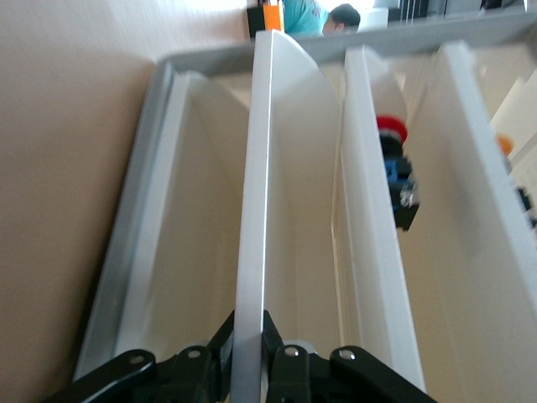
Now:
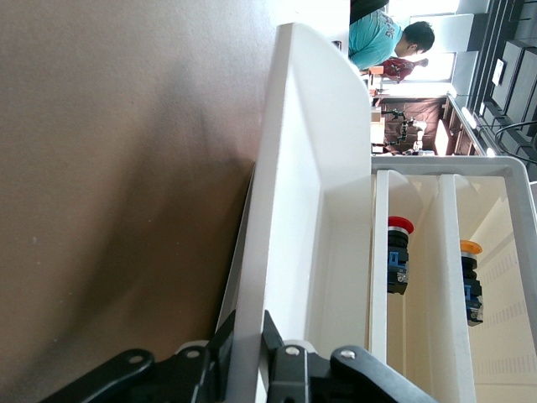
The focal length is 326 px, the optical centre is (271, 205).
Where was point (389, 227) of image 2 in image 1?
[375, 130]
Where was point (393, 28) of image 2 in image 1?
[319, 7]
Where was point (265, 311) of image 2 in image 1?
moved
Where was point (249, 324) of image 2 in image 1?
moved
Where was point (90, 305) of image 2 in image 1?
out of view
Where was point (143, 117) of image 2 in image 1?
out of view
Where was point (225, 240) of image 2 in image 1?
[102, 167]
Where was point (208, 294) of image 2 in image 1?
[66, 262]
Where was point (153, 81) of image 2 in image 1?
out of view
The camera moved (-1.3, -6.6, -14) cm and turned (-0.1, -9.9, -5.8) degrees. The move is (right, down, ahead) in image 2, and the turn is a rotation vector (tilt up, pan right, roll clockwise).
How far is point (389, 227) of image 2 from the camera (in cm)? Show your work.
Same point in image 1: (375, 130)
Lens distortion: small
Corrected for the turn = (375, 130) rotated by (0.1, 9.9, 5.8) degrees = (449, 138)
Disparity in y = 138 - 227 = -89 px
Pixels from centre = 138 - 205 = -67 px
Depth = (focal length · move down - pixels from centre · move ahead) / disparity = (326 · (-6.6) - (-67) · (-14)) / (-89) = (-2151.6 - 938) / (-89) = -3089.6 / (-89) = 34.7 cm
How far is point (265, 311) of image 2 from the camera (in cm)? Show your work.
Same point in image 1: it moved, so can't triangulate
Depth ≈ 14.5 cm
